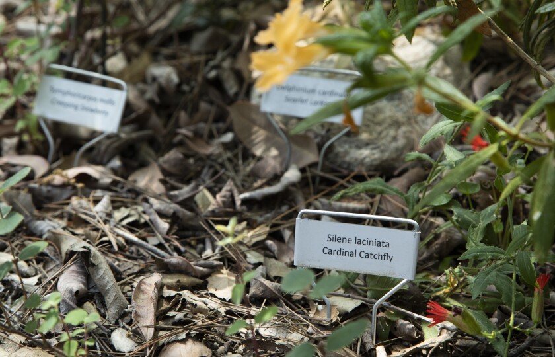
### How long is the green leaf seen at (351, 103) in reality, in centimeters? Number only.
6.8

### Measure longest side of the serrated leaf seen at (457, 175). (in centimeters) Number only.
6.0

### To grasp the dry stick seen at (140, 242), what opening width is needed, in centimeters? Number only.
0.5

